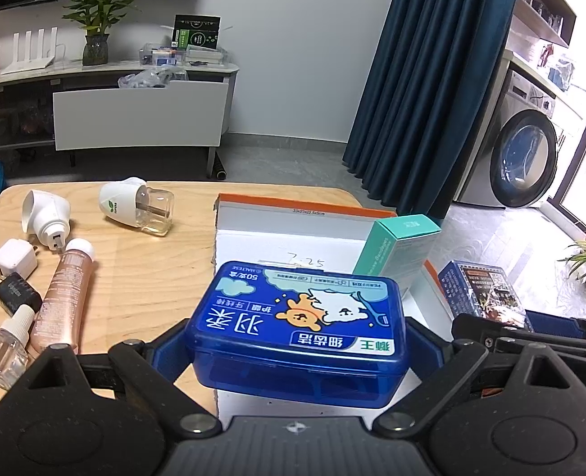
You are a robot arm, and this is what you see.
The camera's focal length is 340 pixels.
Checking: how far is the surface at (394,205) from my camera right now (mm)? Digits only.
1204
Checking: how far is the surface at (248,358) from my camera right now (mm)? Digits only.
111
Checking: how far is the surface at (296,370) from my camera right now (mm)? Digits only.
109
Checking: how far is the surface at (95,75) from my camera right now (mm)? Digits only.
805
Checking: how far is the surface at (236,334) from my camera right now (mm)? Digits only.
112
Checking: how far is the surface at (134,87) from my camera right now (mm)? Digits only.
801
